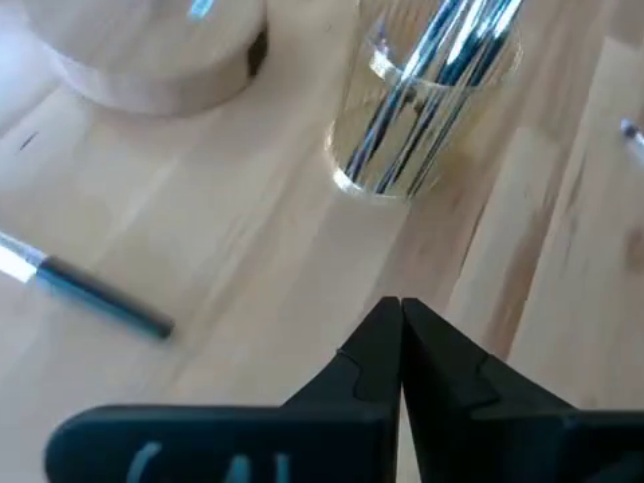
(1) How far away from the viewer does the spot at (450,430) sit?
(a) 65 mm
(b) 33 mm
(c) 17 mm
Solution: (a) 65 mm
(2) For this image, determine the depth of the spot at (185,83).
(a) 184 mm
(b) 260 mm
(c) 131 mm
(d) 93 mm
Solution: (b) 260 mm
(3) Depth reading at the spot at (427,24)?
(a) 78 mm
(b) 132 mm
(c) 376 mm
(d) 223 mm
Solution: (d) 223 mm
(4) How far does the spot at (498,270) lie from the point of view of this shot?
(a) 259 mm
(b) 550 mm
Solution: (a) 259 mm
(5) Tell me the distance from the viewpoint to the spot at (629,38).
(a) 580 mm
(b) 361 mm
Solution: (b) 361 mm
